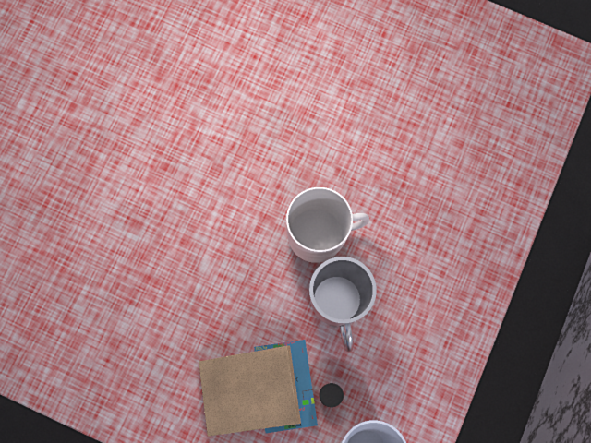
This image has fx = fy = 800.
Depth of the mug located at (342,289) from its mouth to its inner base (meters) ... 0.11
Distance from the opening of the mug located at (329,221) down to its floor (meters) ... 0.11
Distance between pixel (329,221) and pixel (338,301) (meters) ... 0.12
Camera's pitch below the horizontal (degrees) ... 77
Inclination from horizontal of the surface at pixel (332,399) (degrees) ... 0
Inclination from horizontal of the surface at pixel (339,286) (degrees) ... 0
